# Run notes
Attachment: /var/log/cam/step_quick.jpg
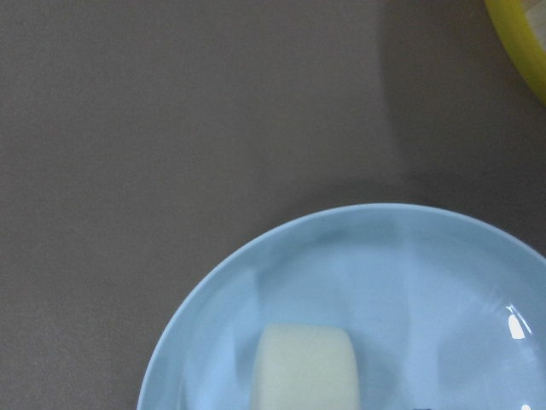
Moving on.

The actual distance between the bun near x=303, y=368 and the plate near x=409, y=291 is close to 5.6 centimetres.
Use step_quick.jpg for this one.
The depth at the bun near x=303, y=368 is 13.3 centimetres.
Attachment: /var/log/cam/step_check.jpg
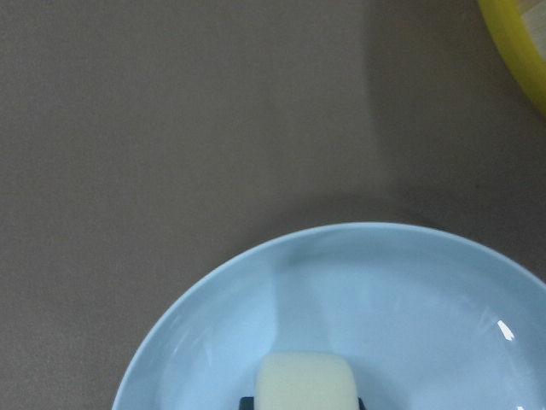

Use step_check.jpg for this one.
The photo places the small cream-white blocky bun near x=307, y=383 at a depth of 13.2 centimetres.
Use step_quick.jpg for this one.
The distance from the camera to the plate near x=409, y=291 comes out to 16.0 centimetres.
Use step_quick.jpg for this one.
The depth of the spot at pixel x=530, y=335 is 15.4 centimetres.
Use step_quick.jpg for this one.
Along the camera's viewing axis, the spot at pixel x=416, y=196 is 16.1 centimetres out.
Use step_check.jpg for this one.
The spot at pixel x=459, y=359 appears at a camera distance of 15.0 centimetres.
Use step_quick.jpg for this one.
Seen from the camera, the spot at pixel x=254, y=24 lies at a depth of 15.8 centimetres.
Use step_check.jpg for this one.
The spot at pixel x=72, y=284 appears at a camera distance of 15.7 centimetres.
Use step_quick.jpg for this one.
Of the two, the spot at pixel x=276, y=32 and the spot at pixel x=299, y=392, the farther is the spot at pixel x=276, y=32.
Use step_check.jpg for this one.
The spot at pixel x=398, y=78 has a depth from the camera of 14.8 centimetres.
